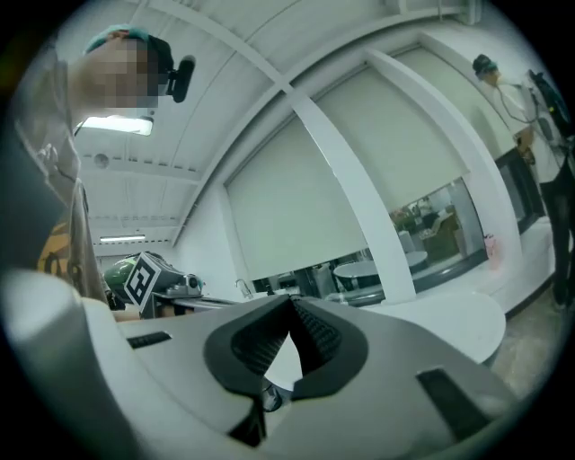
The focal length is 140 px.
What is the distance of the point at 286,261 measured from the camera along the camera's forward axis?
1.43 metres

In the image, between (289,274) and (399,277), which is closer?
(399,277)

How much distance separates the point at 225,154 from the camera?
1825 mm

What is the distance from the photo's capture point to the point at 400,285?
0.70 meters

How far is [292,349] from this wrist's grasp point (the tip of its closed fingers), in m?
0.98

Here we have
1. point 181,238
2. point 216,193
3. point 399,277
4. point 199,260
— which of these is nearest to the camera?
point 399,277

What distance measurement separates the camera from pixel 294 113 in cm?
129.8

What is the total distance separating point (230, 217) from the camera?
1982mm

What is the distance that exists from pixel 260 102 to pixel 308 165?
939 millimetres

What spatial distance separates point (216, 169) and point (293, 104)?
1.53 meters

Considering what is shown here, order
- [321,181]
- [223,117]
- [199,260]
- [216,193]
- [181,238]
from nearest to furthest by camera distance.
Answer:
[321,181]
[223,117]
[216,193]
[199,260]
[181,238]

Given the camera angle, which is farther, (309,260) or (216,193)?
(216,193)

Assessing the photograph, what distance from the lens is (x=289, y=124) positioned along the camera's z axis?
1.36 metres

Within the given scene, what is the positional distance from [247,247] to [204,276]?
1.45 meters

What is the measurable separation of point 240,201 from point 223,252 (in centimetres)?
78.4

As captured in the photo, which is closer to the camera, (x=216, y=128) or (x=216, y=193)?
(x=216, y=128)

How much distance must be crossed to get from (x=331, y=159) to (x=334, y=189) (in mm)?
250

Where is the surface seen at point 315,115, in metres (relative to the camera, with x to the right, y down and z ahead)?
(0.252, -1.054, 1.038)

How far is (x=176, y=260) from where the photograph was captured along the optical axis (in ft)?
12.16

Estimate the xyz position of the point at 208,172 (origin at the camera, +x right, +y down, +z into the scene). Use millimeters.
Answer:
(-1254, -891, 1871)

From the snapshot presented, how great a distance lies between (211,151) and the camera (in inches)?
67.61

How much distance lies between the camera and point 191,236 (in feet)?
9.21

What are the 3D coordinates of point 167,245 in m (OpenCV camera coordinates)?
(-4.034, 0.570, 3.632)

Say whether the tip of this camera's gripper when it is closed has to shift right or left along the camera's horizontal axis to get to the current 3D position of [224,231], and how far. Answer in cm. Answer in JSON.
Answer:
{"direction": "left", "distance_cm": 92.1}

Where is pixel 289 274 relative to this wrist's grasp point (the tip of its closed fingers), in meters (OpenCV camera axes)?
(0.020, 0.490, 1.452)

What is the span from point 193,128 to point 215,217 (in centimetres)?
132.7

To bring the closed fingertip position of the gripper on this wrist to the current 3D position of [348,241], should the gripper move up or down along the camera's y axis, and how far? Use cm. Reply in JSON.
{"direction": "down", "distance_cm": 5.0}
